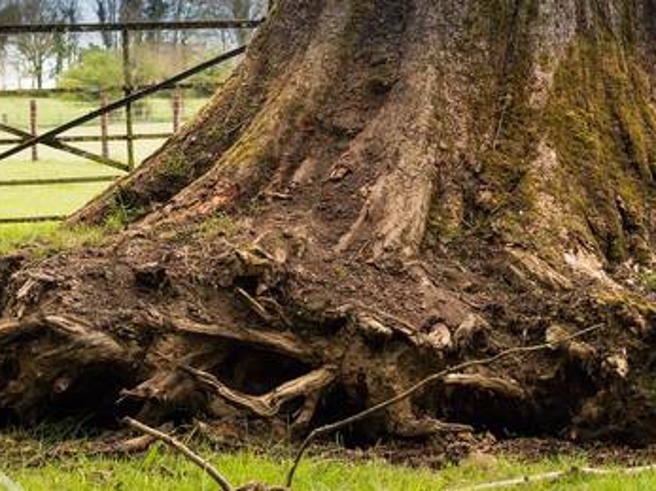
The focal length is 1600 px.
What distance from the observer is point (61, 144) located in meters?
15.2

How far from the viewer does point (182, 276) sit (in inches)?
298

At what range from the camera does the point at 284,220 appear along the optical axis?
8150 millimetres

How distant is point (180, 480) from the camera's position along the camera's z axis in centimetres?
654

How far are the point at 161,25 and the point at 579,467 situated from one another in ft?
28.6

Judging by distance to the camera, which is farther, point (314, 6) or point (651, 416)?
point (314, 6)

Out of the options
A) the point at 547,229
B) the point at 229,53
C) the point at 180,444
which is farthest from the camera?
the point at 229,53

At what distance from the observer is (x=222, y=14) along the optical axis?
229 feet

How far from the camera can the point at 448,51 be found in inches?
344

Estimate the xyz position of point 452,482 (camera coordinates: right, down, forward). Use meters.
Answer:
(0.51, 0.98, 6.60)

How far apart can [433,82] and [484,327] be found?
1.76m

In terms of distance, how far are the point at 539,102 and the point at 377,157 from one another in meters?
1.01

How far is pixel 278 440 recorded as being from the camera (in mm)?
7135

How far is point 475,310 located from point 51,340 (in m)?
1.96

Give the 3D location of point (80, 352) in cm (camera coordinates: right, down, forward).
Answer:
(-111, 48, 726)

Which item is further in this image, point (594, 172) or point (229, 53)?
point (229, 53)

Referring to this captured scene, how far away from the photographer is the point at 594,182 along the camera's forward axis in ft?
28.5

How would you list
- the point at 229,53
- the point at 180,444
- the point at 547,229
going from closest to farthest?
the point at 180,444
the point at 547,229
the point at 229,53

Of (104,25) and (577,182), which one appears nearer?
(577,182)

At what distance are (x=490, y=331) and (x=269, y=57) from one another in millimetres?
2585

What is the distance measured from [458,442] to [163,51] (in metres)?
35.8

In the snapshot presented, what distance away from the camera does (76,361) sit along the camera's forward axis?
23.9 feet

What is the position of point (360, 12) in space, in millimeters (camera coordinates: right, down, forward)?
(182, -1330, 9062)
